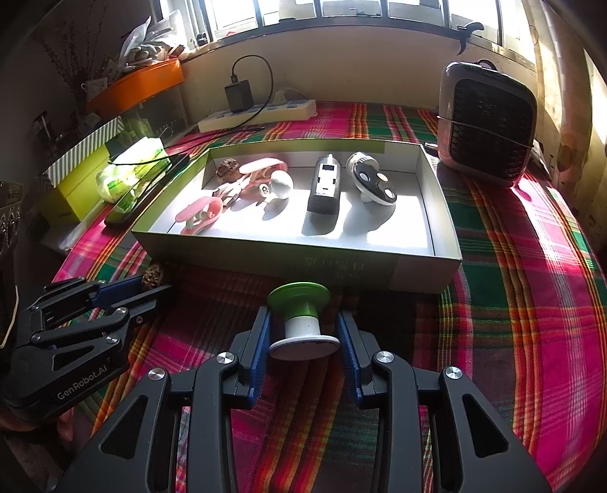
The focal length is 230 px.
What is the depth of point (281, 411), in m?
0.10
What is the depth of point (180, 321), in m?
0.14
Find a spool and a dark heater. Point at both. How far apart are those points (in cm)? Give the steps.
Spool: at (300, 302), depth: about 11.3 cm
Dark heater: at (481, 141), depth: about 16.7 cm
Offset across the image: about 23.5 cm
Depth offset = 16.7 - 11.3 = 5.4 cm
Distance = sqrt(offset across the image^2 + depth offset^2) = sqrt(23.5^2 + 5.4^2) = 24.1 cm
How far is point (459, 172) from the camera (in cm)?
21.4
